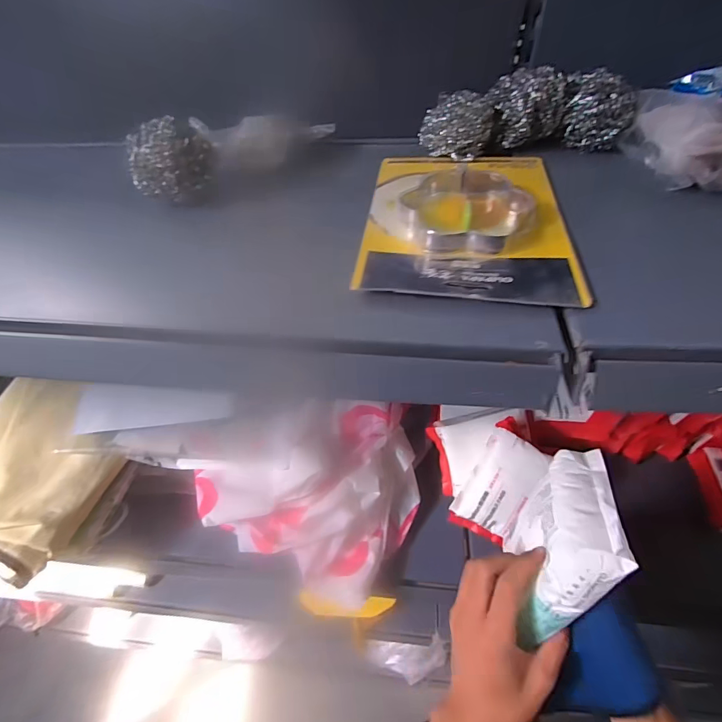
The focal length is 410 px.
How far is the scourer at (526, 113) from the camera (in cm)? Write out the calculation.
Endpoints: (522, 67), (522, 146)
True size ≈ 7.0 cm
Size in the image = 146 − 67 = 79 px
Distance = focal length × true size ÷ size in the image = 410 × 7.0 ÷ 79 = 36.3 cm
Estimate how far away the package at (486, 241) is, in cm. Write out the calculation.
Endpoints: (351, 280), (594, 300)
True size ≈ 18.1 cm
Size in the image = √((594 − 351)² + (300 − 280)²) = 244 px
Distance = focal length × true size ÷ size in the image = 410 × 18.1 ÷ 244 = 30.4 cm
